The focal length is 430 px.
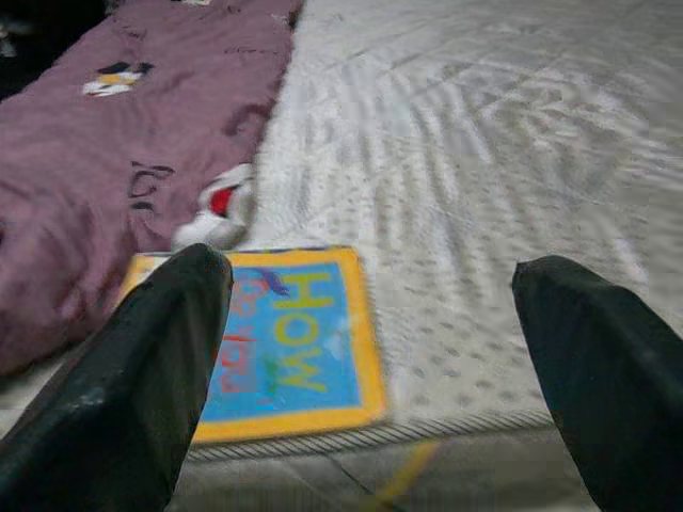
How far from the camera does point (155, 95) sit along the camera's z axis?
2.040 feet

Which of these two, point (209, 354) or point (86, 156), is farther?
point (86, 156)

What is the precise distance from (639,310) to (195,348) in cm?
7.5

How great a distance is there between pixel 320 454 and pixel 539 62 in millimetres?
700

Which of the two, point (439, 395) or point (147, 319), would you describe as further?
point (439, 395)

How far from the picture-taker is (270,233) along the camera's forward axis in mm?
412

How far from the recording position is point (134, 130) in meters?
0.543

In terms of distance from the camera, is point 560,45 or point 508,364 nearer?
point 508,364

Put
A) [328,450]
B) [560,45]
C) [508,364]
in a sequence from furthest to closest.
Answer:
[560,45] > [508,364] > [328,450]

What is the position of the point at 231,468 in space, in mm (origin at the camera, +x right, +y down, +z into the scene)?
(-66, 128, 255)

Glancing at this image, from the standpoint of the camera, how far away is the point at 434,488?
0.263m

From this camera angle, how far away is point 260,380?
28.3 cm

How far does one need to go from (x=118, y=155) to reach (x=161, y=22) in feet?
1.796

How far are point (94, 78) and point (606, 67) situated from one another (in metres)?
0.819

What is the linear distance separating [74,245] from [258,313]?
155 millimetres

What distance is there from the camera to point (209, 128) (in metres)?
0.524

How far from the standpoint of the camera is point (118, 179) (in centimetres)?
45.3

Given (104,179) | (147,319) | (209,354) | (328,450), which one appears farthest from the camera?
(104,179)

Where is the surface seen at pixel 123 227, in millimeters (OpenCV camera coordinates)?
(-189, -20, 373)

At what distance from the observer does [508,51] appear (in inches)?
29.21

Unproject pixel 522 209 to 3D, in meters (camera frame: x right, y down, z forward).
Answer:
(0.173, -0.040, 0.419)

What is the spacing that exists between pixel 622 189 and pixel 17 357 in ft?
1.763

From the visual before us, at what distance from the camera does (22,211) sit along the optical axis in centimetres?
35.4
